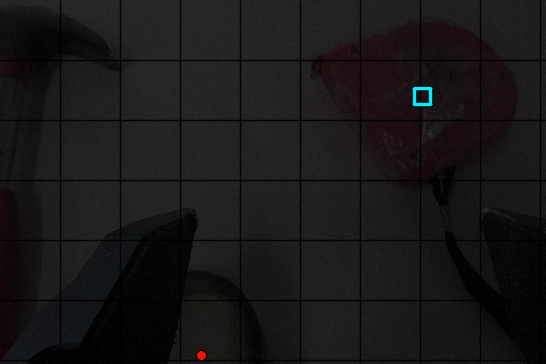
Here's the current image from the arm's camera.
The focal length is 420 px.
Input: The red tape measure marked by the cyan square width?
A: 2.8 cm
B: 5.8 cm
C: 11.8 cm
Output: B
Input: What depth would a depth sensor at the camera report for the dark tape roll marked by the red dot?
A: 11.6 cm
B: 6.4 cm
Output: A
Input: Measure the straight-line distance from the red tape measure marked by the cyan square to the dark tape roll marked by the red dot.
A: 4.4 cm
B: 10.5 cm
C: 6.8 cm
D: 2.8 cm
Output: B
